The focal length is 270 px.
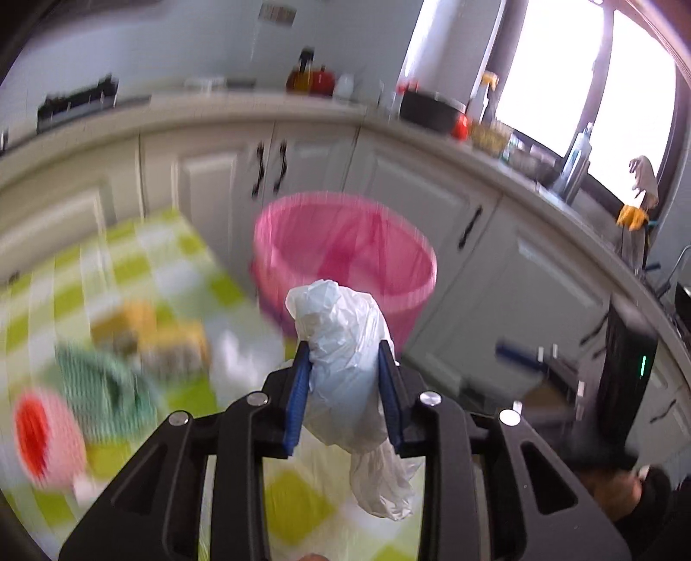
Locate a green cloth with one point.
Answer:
(104, 380)

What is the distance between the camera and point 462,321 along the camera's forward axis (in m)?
0.731

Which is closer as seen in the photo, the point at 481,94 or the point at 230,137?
the point at 230,137

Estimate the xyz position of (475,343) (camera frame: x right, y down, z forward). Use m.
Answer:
(0.397, 0.179, 0.726)

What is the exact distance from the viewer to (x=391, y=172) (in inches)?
27.41

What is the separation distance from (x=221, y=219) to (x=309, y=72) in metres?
0.643

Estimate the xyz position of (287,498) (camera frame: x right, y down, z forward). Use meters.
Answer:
(-0.046, 0.173, 0.160)

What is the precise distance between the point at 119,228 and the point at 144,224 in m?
0.051

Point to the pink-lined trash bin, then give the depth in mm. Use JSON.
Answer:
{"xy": [346, 255], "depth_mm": 471}

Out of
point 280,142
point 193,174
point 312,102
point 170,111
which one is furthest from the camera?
point 280,142

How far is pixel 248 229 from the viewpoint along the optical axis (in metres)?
0.636

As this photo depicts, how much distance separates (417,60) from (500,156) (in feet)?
1.610

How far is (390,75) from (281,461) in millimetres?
1077

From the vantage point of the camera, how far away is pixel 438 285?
0.746m

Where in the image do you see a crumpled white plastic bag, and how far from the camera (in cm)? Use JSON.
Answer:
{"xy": [346, 358], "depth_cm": 10.6}

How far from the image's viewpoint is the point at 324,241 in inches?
17.72

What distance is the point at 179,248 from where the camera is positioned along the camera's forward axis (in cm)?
33.7

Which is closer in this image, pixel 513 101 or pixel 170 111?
pixel 170 111

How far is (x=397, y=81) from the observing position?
2.406 ft

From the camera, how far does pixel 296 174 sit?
0.641 metres
